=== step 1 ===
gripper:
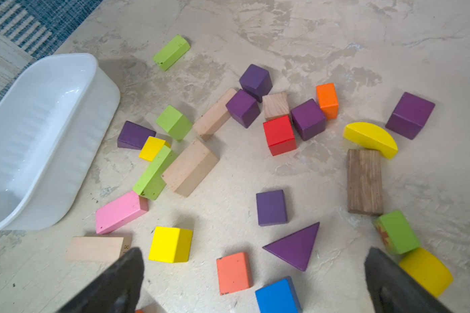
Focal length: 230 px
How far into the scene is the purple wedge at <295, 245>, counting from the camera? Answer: It's roughly 203 millimetres from the lens.
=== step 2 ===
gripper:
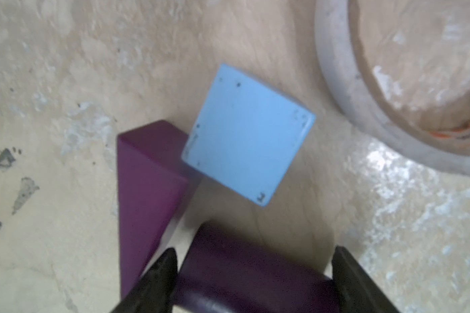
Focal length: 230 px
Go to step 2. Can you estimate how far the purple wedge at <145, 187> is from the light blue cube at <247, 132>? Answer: roughly 37 millimetres
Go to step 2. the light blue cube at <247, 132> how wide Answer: About 30 millimetres, judging by the image.
